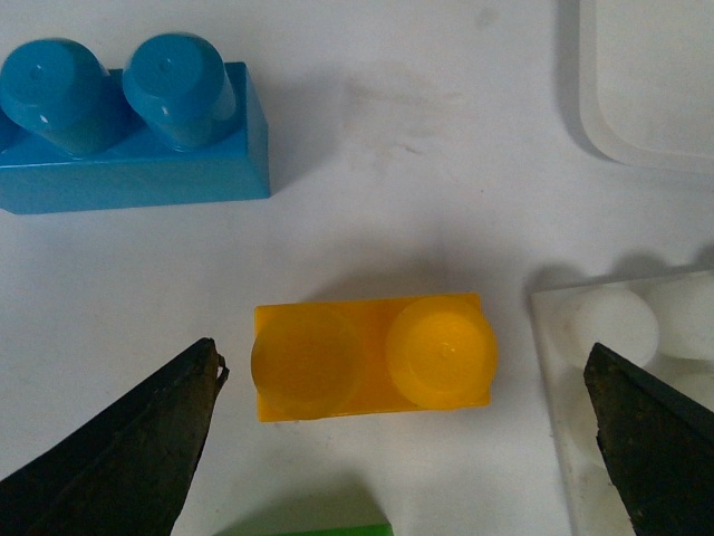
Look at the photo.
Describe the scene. Several plastic toy building bricks lie on a pale surface, seen from above between two dark gripper fingers. A yellow-orange brick sits near the middle, with a blue one at upper left, a white one at right and part of a green object at the bottom edge. A whitish object with a rounded corner is partly visible at upper right.
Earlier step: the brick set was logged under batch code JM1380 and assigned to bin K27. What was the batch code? The batch code was JM1380.
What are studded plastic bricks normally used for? Building toy structures
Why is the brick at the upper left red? It isn't red; it's blue.
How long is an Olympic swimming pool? An Olympic swimming pool is 50 metres long.
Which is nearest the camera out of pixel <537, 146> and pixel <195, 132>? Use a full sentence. Of pixel <195, 132> and pixel <537, 146>, the one nearer the lens is pixel <195, 132>.
